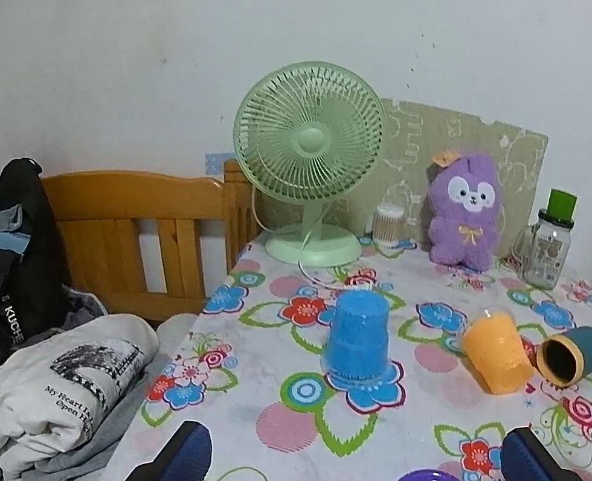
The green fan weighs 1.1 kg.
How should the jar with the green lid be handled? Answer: Grip it gently around the body and keep it upright, since it looks like glass and could break if dropped.
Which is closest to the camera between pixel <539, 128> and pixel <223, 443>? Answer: Pixel <223, 443>
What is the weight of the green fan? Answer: The green fan weighs 1.1 kg.
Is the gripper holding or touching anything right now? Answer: No, the gripper's fingers look open and empty.
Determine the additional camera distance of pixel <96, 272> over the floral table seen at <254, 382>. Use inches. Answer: 20.3 in
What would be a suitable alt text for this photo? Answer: A green desk fan, a purple plush toy and several colourful cups on a flower-patterned tabletop beside a wooden bed frame.
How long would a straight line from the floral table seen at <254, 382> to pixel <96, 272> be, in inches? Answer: 27.9 in
